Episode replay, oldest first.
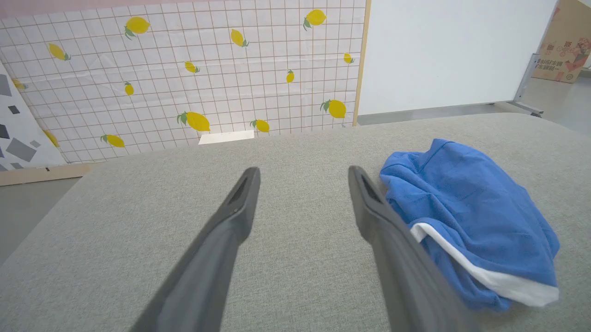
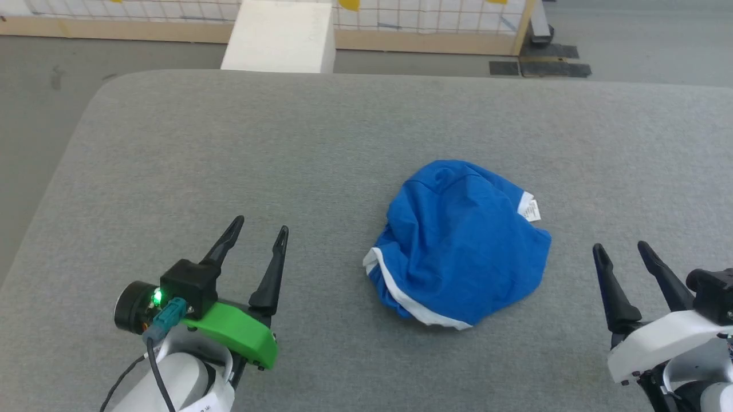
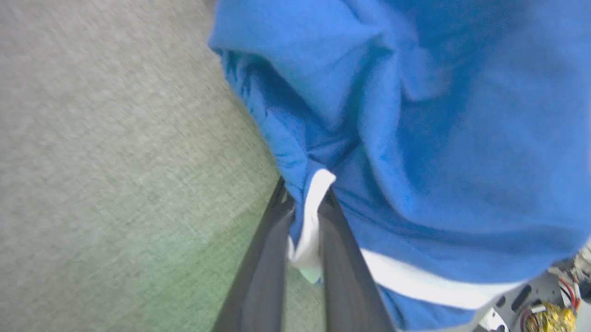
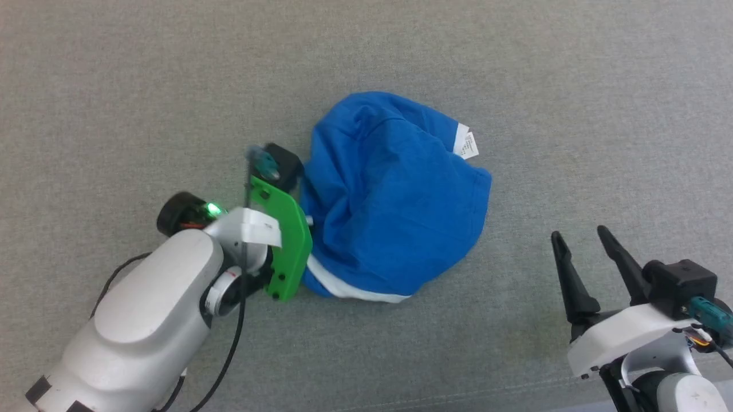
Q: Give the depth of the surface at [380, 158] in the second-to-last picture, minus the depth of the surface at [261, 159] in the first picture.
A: -302 mm
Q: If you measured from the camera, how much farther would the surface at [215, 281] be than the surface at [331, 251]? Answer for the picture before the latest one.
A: 27 mm
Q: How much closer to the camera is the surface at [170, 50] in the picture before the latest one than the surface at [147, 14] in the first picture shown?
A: 598 mm
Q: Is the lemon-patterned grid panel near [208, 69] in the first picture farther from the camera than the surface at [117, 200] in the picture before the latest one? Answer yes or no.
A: Yes
